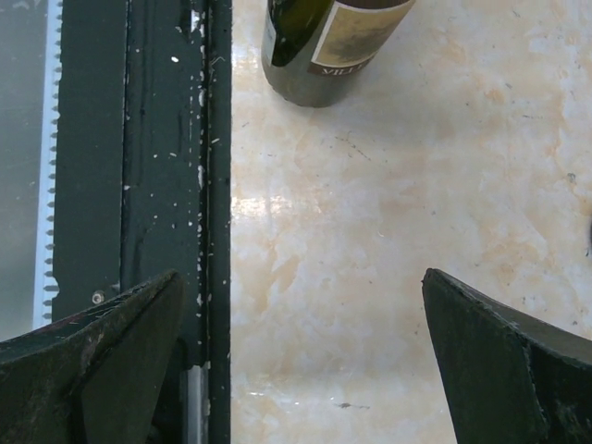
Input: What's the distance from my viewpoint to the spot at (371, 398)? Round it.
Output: Somewhere near 29 cm.
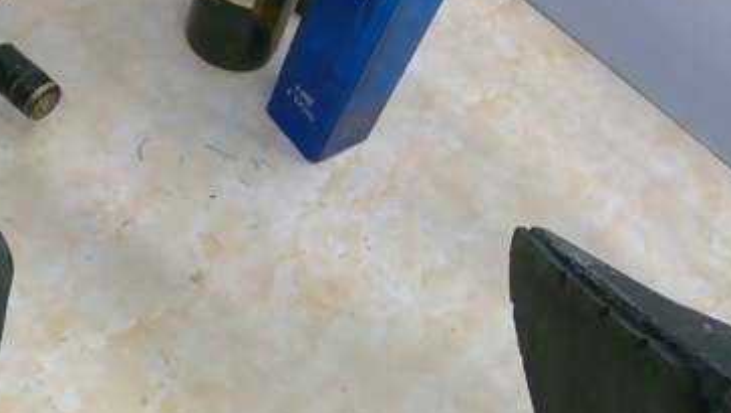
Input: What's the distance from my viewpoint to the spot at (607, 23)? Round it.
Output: Somewhere near 88 cm.
